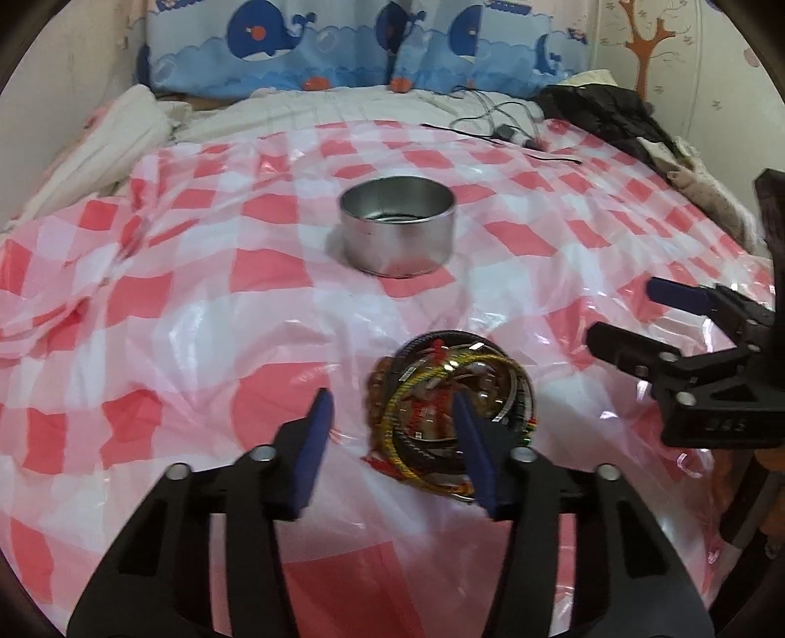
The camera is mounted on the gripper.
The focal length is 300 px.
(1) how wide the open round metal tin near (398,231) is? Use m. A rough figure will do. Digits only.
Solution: 0.09
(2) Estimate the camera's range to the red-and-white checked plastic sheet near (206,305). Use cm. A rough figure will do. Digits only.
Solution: 17
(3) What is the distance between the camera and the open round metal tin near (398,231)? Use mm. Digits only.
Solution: 209
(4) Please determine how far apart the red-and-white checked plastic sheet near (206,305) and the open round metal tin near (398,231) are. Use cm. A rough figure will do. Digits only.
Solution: 14
